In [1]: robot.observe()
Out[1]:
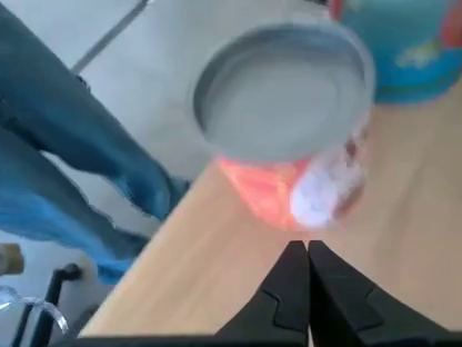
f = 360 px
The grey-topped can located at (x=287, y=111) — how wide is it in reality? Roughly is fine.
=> around 5 centimetres
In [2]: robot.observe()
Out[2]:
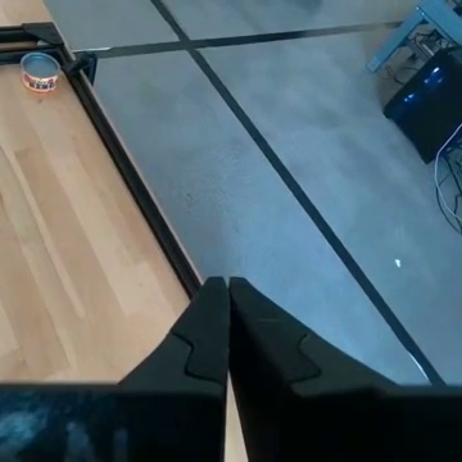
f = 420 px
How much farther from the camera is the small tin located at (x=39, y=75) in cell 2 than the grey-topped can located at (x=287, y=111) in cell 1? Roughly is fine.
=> 60 centimetres
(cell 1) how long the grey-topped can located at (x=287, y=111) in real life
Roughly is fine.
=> around 8 centimetres
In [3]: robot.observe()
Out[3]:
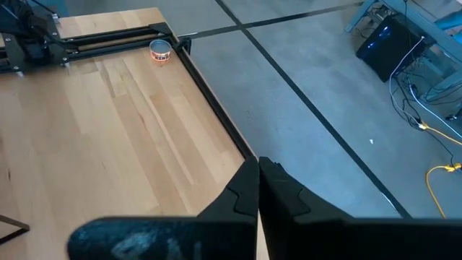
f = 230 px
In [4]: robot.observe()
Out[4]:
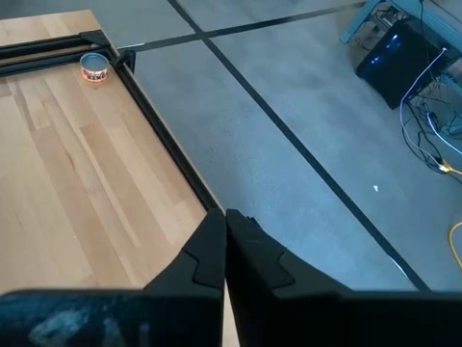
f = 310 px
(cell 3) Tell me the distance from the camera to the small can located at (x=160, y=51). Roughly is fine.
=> around 72 centimetres
